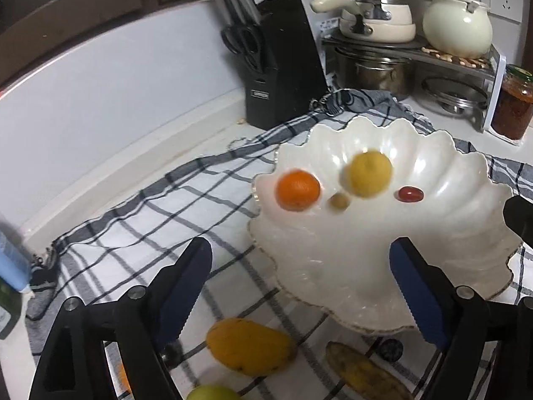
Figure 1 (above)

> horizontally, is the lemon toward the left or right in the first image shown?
Right
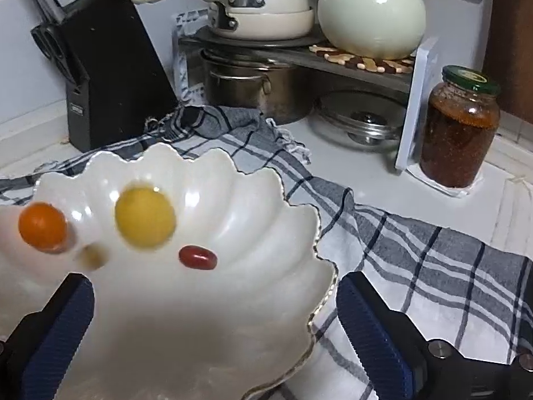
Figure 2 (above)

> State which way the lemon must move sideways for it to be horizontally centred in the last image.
Right
